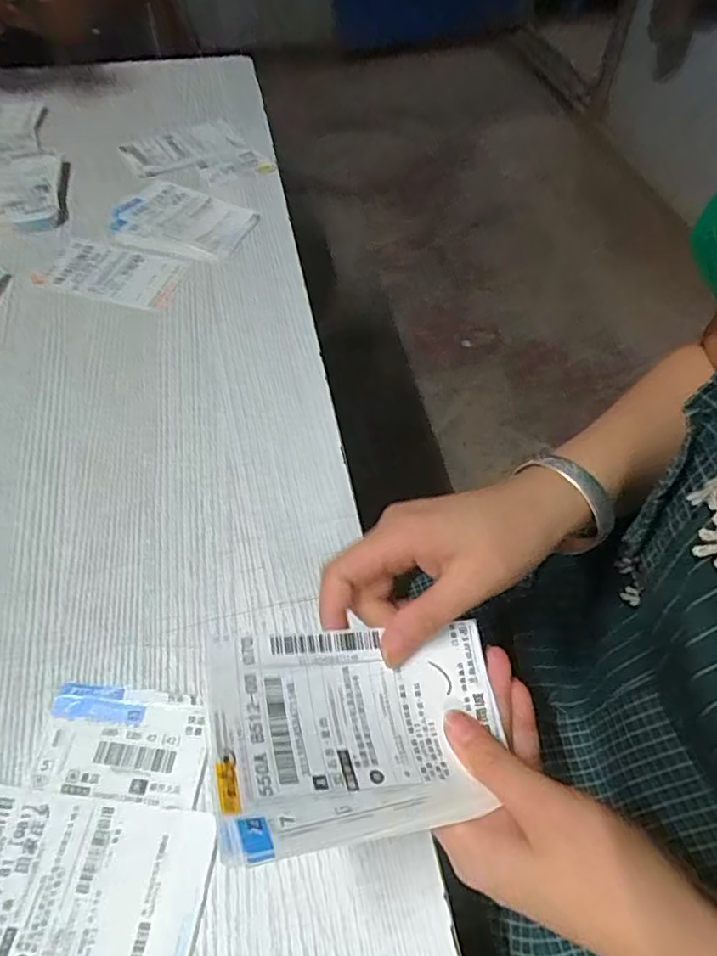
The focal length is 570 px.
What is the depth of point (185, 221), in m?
0.58
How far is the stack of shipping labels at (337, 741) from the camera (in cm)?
24.4
